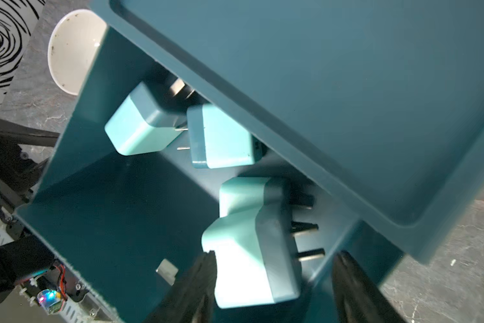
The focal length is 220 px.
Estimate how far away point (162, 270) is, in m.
0.145
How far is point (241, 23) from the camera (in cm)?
9.5
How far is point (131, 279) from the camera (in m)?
0.131
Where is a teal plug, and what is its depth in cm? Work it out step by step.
Position in the image: (141, 128)
Opposite edges: (143, 81), (147, 152)
Size in the image = sqrt((147 - 143)**2 + (152 - 81)**2) = 71 px
Real size ~ 4.9 cm
Distance = focal length * real size / size in the image = 220 * 4.9 / 71 = 15.2 cm
